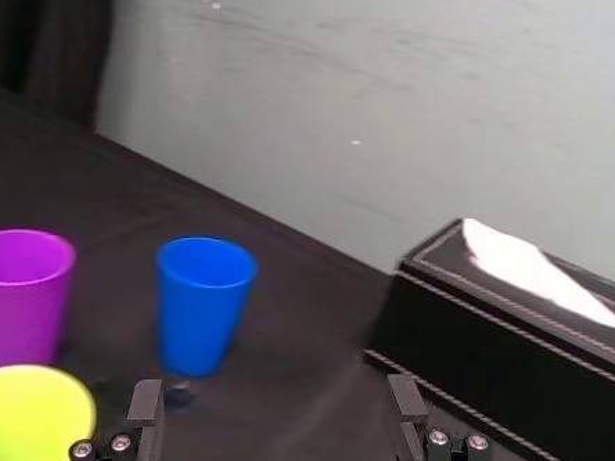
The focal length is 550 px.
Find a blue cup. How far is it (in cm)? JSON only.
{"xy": [211, 269], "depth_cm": 39.7}
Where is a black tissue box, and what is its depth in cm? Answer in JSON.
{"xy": [576, 393], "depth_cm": 32.9}
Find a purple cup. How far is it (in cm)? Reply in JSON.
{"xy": [14, 269], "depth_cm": 36.0}
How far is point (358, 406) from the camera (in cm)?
38.2
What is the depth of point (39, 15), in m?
0.93
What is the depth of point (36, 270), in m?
0.36
